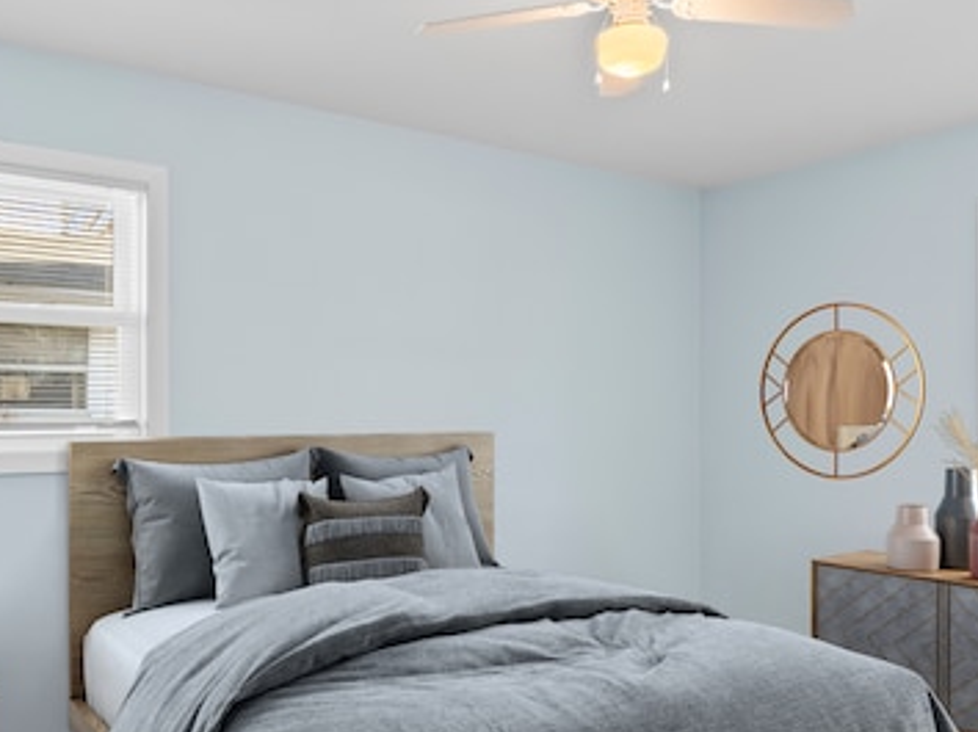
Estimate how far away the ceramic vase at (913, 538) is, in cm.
373.4
